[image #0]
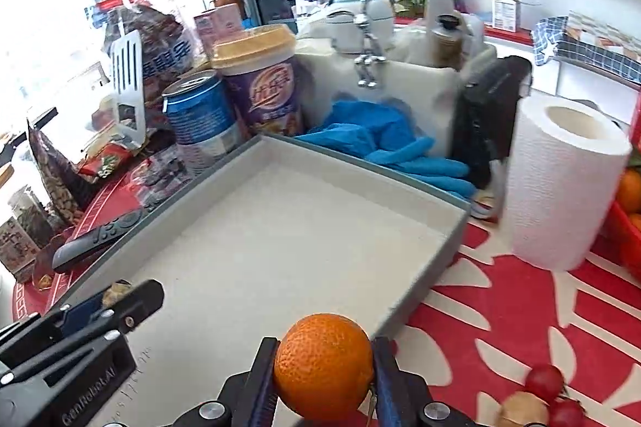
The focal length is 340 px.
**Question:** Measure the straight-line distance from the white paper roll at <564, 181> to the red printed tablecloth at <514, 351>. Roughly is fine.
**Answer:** 102 millimeters.

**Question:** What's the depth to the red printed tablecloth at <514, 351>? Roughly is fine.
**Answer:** 170 millimeters.

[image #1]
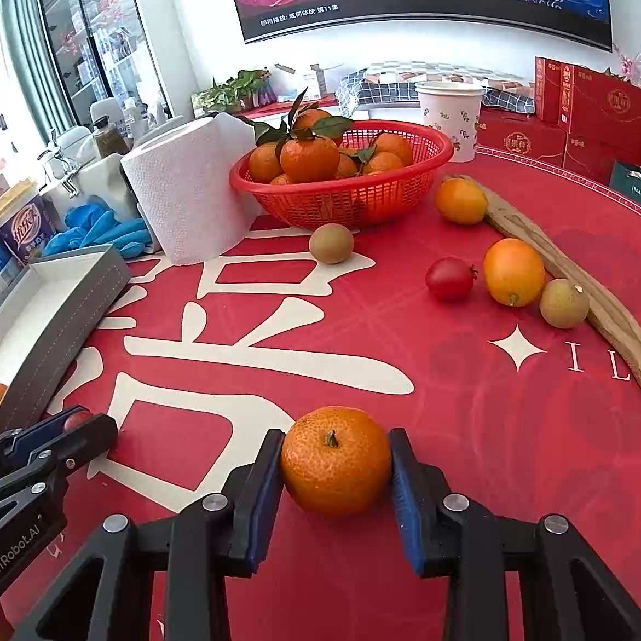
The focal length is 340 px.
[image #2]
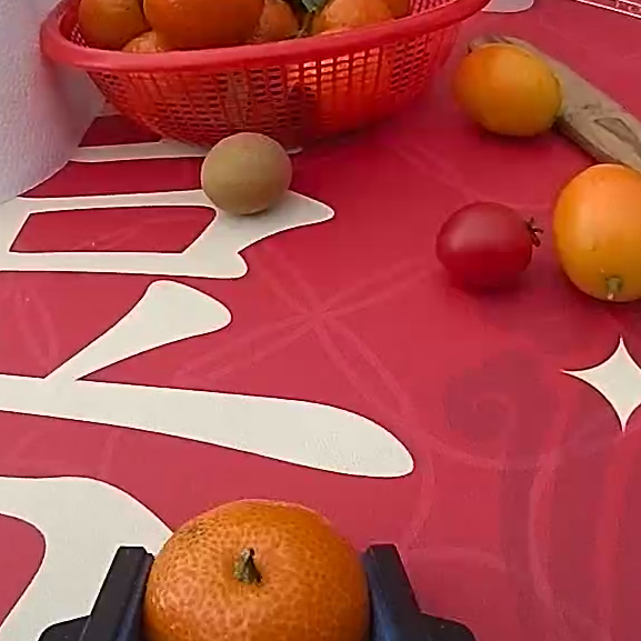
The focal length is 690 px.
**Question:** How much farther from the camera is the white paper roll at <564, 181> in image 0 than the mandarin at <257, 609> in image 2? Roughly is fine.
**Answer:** 59 millimeters.

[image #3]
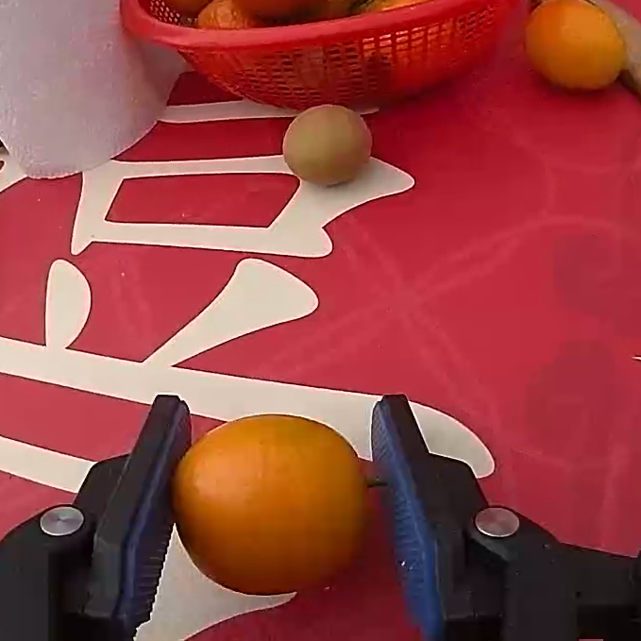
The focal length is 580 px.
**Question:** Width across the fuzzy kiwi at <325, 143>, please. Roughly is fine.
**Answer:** 27 millimeters.

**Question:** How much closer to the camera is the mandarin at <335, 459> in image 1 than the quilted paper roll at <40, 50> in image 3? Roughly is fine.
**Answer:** 90 millimeters.

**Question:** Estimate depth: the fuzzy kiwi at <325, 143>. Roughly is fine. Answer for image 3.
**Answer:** 168 millimeters.

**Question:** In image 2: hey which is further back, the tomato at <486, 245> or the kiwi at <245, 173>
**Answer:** The kiwi.

